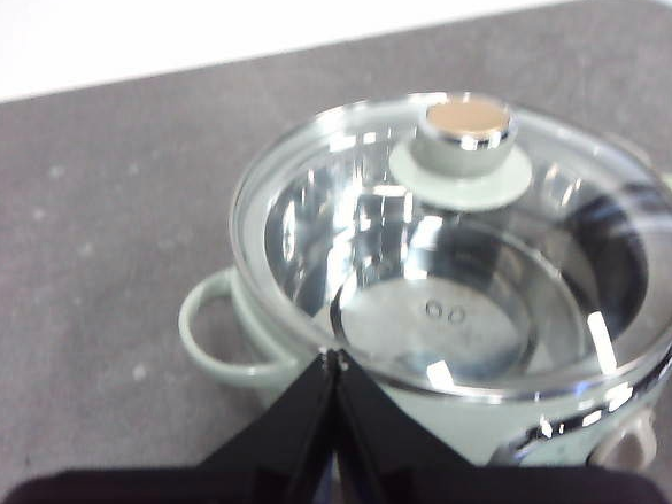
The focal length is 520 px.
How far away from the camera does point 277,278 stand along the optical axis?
268 mm

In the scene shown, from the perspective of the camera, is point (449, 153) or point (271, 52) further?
point (271, 52)

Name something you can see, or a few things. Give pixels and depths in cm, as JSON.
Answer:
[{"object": "lidded steamer", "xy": [223, 341], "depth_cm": 39.5}]

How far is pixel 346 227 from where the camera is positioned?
1.175 ft

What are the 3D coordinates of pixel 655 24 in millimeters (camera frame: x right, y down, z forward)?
(495, -353, 818)

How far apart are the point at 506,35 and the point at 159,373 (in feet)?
2.313

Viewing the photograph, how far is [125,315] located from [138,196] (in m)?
0.155

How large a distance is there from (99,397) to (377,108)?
277 millimetres

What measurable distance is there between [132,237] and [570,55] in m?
0.632

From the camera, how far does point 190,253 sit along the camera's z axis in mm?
465

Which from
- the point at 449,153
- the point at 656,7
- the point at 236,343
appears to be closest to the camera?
the point at 449,153

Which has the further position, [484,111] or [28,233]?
[28,233]

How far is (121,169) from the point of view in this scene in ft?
1.829

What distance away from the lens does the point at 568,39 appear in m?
0.780

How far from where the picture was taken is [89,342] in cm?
39.6

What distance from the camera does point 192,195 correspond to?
52.4 cm

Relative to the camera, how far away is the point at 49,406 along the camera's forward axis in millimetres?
357

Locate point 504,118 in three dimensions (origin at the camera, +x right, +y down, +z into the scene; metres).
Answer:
(0.078, -0.062, 0.244)
